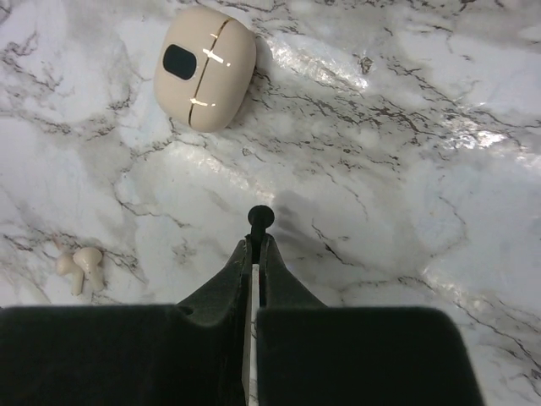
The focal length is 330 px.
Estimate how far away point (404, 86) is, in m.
0.143
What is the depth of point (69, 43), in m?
0.196
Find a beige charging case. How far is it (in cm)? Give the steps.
Location: (207, 55)
Edges: (161, 52), (247, 86)
Span in pixels = sqrt((247 - 161)^2 + (86 - 52)^2) = 92 px
Physical span: about 4.3 cm
Distance = focal length * physical span / span in pixels = 330 * 4.3 / 92 = 15.4 cm
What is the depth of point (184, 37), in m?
0.147
